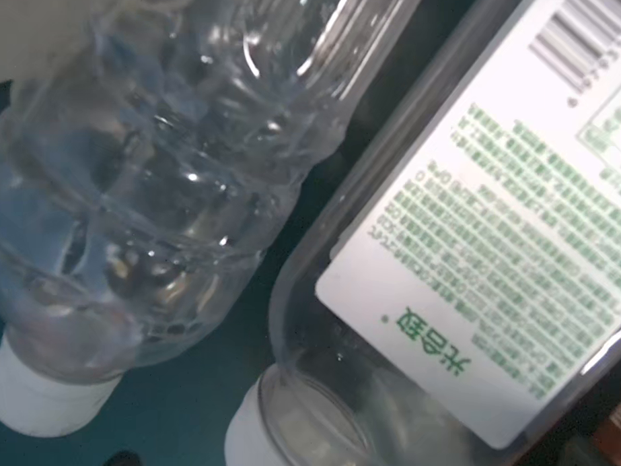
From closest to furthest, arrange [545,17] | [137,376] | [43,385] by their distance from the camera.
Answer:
1. [545,17]
2. [43,385]
3. [137,376]

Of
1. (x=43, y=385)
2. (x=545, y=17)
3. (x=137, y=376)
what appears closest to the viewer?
(x=545, y=17)

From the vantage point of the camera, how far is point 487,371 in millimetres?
91

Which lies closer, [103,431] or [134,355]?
[134,355]

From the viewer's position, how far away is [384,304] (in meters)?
0.093

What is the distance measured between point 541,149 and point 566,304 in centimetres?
2.9

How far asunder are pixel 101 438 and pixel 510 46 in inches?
6.61

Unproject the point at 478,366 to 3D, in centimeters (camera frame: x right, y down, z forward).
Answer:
(3.4, 2.5, 9.1)

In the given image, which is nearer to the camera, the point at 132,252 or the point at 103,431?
the point at 132,252

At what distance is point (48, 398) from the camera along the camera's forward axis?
99 mm

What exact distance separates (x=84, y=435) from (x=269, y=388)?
9.6cm

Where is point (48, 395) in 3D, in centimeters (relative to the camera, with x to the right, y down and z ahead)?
(-5.4, 3.1, 9.9)

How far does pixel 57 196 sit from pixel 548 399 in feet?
0.335

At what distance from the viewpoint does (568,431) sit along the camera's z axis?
0.127 m

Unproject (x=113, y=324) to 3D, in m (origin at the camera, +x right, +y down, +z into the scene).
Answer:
(-0.036, 0.016, 0.088)

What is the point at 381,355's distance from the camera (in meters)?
0.095

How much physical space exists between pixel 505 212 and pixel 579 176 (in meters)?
0.015

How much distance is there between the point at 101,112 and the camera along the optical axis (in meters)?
0.082

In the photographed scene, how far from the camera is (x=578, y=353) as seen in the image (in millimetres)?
87

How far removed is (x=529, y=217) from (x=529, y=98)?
2.1 centimetres

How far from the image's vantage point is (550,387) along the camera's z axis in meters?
0.089

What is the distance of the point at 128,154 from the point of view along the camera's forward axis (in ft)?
0.262
